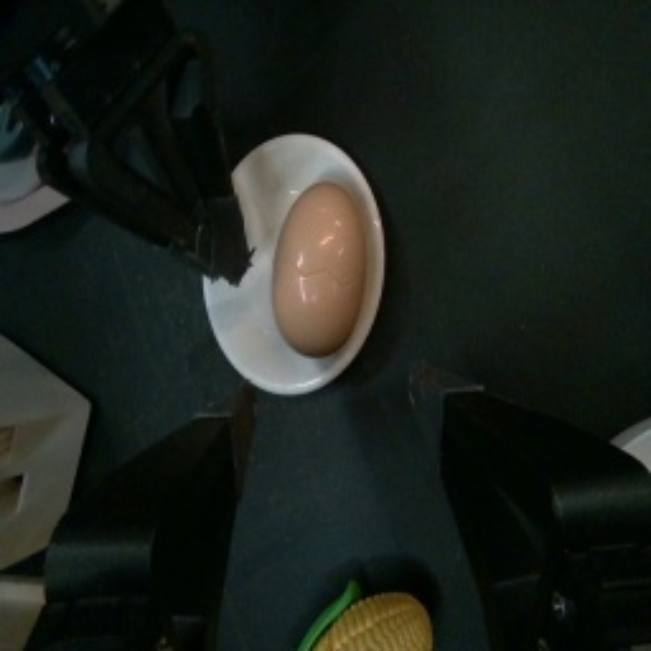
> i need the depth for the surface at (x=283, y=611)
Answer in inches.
9 inches
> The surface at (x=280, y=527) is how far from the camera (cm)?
22 centimeters
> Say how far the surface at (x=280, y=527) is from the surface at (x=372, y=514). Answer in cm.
5 centimeters
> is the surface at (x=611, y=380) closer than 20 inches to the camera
yes
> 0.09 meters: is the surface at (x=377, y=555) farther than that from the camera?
yes
